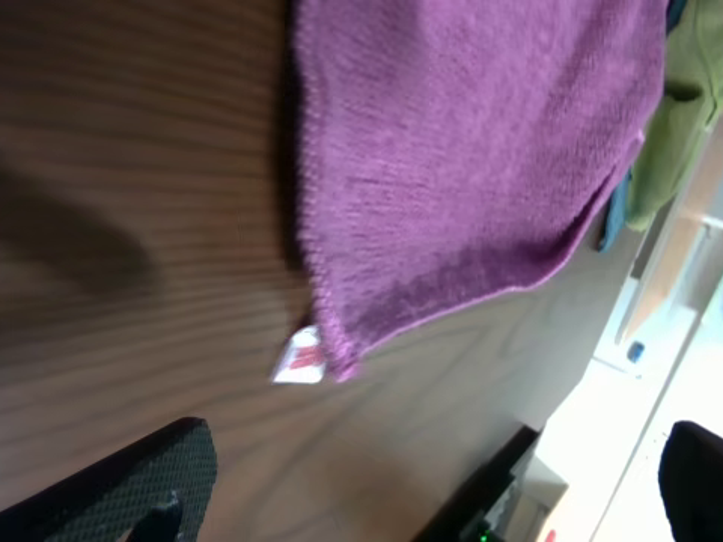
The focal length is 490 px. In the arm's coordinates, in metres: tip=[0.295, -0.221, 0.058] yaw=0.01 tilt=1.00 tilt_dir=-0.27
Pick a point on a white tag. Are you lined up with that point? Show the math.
White tag: pixel (300, 369)
Spot straight below the gripper: (204, 306)
Offset right in the picture ≈ 0.023 m
Offset up in the picture ≈ -0.048 m
Picture right, in the arm's axes = (cos(yaw), sin(yaw)) = (cos(0.01), sin(0.01)) = (1.000, 0.010)
Picture up, in the arm's axes = (-sin(yaw), cos(yaw)) = (-0.010, 1.000)
Move = offset right × picture right + offset up × picture up = 0.023 × (1.000, 0.010) + (-0.048) × (-0.010, 1.000) = (0.023, -0.048) m
Target = tip + move = (0.295, -0.221) + (0.023, -0.048) = (0.318, -0.269) m
Length of the move = √(0.023² + (-0.048)²) = 0.053 m
Lined up (within 0.02 m)? 0.053 ≥ 0.02, so no
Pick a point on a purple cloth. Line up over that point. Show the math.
Purple cloth: pixel (481, 100)
Spot straight below the gripper: (204, 306)
Offset right in the picture ≈ 0.127 m
Offset up in the picture ≈ 0.016 m
Picture right, in the arm's axes = (cos(yaw), sin(yaw)) = (cos(0.01), sin(0.01)) = (1.000, 0.010)
Picture up, in the arm's axes = (-sin(yaw), cos(yaw)) = (-0.010, 1.000)
Move = offset right × picture right + offset up × picture up = 0.127 × (1.000, 0.010) + 0.016 × (-0.010, 1.000) = (0.127, 0.017) m
Target = tip + move = (0.295, -0.221) + (0.127, 0.017) = (0.422, -0.204) m
Length of the move = √(0.127² + 0.017²) = 0.128 m
Lined up before the move (within 0.02 m)? 0.128 ≥ 0.02, so no
